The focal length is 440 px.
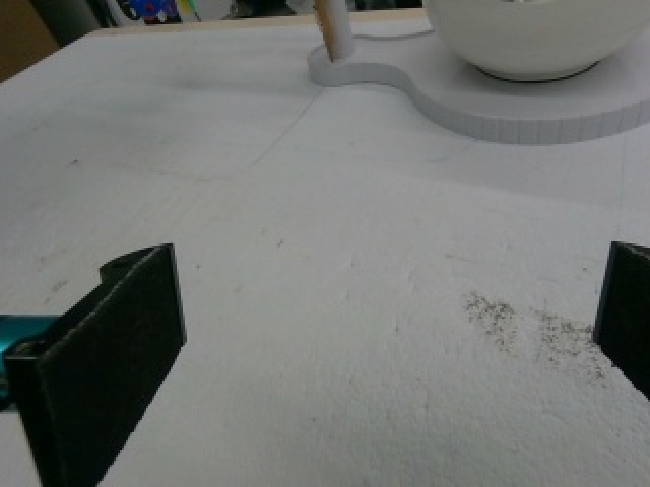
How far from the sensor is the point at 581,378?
0.476 feet

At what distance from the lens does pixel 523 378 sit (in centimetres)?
15.0

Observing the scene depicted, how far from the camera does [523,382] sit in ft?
0.489

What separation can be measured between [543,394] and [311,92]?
26.8cm

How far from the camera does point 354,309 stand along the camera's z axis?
188mm

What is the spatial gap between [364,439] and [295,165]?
173 mm

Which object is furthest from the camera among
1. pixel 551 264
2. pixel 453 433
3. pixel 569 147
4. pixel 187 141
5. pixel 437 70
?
pixel 187 141

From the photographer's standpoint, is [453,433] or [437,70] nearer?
[453,433]

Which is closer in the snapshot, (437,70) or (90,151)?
(437,70)

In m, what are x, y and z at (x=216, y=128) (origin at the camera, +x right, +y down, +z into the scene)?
(-0.081, -0.086, 0.334)

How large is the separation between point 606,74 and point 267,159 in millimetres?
204

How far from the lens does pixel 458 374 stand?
15.7 centimetres

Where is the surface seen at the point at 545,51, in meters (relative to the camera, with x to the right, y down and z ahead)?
(0.111, -0.097, 0.217)

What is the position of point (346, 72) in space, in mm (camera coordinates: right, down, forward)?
(16, -128, 329)

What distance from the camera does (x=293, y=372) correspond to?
6.86 inches

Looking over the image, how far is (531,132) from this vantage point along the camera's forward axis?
0.231m

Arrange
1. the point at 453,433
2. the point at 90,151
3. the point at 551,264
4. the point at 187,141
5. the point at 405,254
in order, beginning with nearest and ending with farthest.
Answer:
the point at 453,433, the point at 551,264, the point at 405,254, the point at 187,141, the point at 90,151

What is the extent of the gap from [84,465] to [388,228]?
0.560ft

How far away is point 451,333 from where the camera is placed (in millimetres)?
169

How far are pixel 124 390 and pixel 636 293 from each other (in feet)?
0.298

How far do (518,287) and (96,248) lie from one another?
0.756 feet

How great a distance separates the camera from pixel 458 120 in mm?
253

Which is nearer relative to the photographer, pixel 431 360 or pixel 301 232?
pixel 431 360
